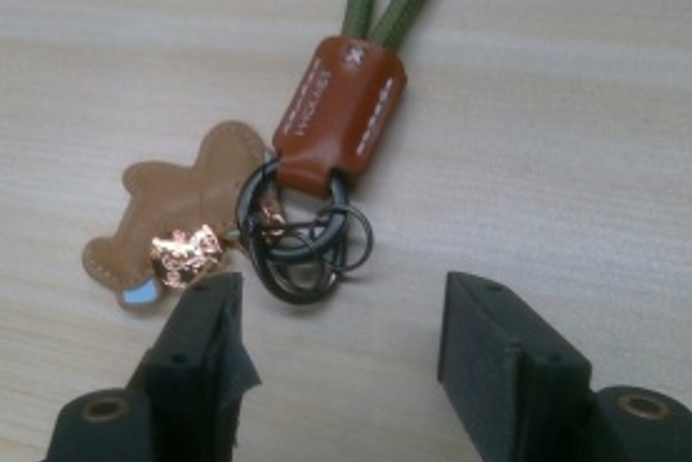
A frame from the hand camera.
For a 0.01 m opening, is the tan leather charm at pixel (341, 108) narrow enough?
No.
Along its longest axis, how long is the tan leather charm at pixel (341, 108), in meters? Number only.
0.04
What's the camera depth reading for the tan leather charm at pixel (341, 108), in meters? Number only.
0.13
